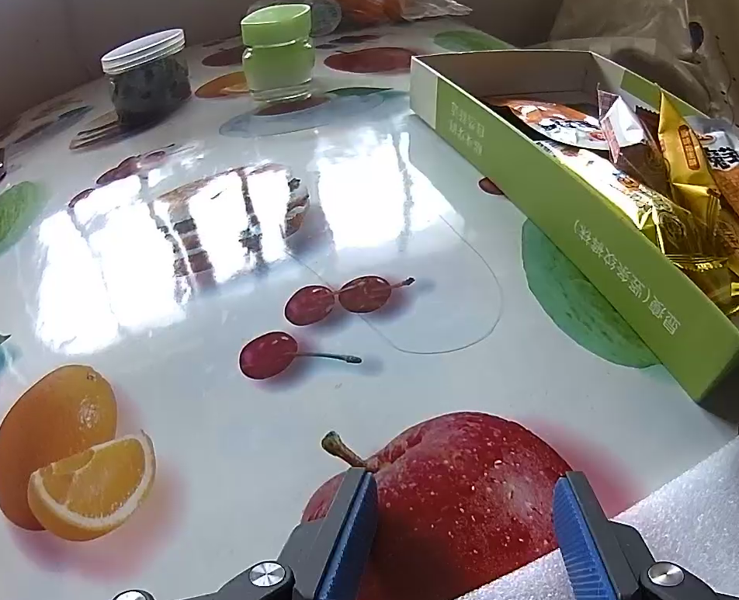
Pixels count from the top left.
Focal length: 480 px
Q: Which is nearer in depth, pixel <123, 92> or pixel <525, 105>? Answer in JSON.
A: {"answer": "pixel <525, 105>"}
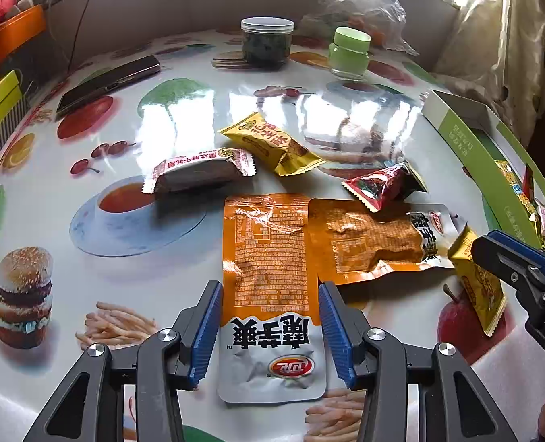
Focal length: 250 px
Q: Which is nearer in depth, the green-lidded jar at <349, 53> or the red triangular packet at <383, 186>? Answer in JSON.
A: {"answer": "red triangular packet"}
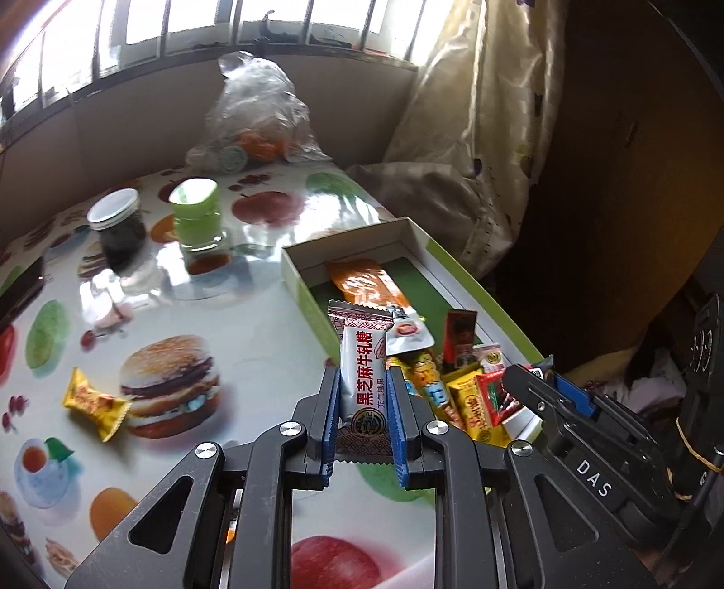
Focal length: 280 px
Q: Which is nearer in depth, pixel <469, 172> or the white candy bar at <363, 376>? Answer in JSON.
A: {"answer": "white candy bar at <363, 376>"}
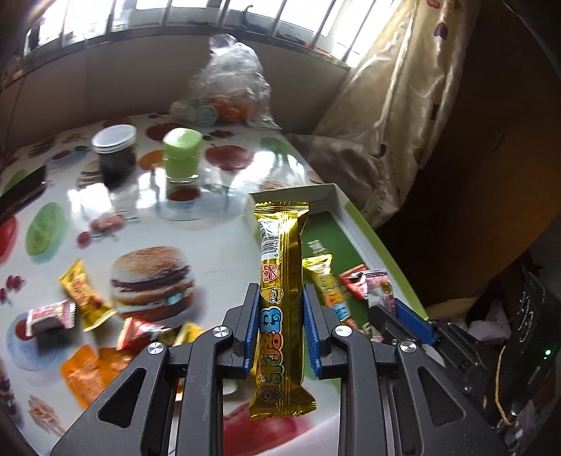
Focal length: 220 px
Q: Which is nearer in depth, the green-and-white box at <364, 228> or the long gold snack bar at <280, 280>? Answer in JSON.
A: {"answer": "long gold snack bar"}
